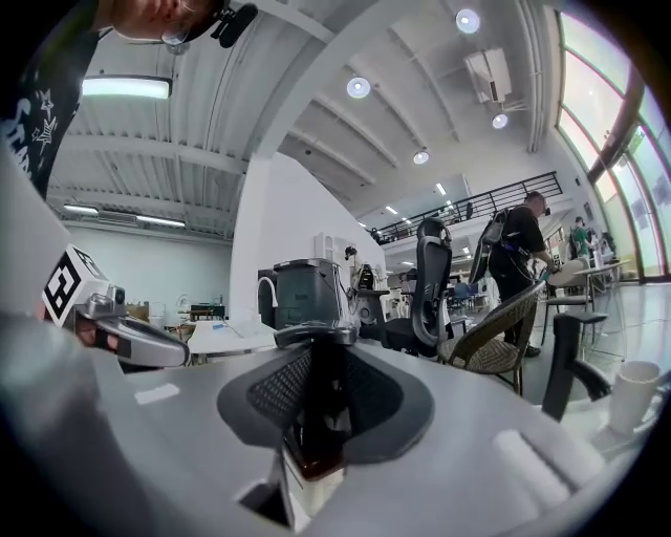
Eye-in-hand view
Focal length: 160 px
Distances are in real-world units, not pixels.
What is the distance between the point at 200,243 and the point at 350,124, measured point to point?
approximately 18.9 feet
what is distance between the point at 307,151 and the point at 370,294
approximately 19.7 feet
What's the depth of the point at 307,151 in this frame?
approximately 16.5 feet
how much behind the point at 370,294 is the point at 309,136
approximately 11.4 feet
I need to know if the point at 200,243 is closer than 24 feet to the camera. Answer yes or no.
yes
